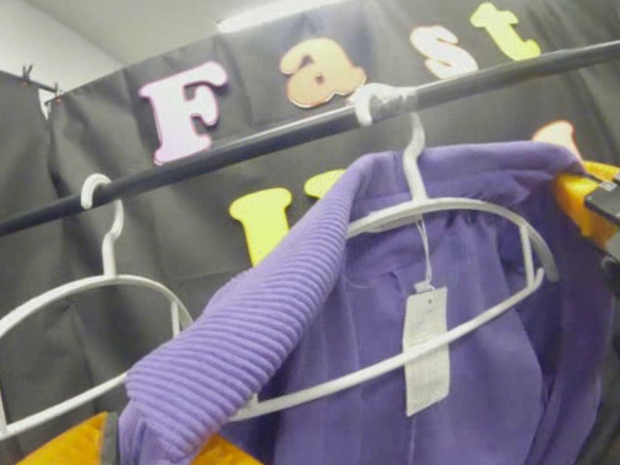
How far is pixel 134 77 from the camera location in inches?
42.14

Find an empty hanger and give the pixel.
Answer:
(38, 339)

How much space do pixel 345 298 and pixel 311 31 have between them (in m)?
1.106

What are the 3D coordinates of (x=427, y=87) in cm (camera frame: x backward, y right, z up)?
(-26.9, 9.9, 11.3)

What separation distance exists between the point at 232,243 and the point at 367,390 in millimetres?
748

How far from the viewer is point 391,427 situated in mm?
218

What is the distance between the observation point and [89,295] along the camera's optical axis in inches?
34.59

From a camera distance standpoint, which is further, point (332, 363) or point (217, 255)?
point (217, 255)

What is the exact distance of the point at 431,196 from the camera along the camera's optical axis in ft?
0.869

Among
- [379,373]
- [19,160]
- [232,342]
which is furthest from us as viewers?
[19,160]

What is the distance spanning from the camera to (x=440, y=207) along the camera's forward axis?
0.257 meters

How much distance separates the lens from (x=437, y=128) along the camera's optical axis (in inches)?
34.10

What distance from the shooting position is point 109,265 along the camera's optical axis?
286 millimetres

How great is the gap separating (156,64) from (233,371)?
1.244 m

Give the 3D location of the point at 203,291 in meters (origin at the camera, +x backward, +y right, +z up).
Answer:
(-0.909, -0.250, -0.162)

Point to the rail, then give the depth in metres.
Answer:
(271, 142), 0.279 metres

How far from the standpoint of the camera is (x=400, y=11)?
1074 mm

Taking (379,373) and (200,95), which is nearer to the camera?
(379,373)

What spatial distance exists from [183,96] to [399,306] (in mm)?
1018
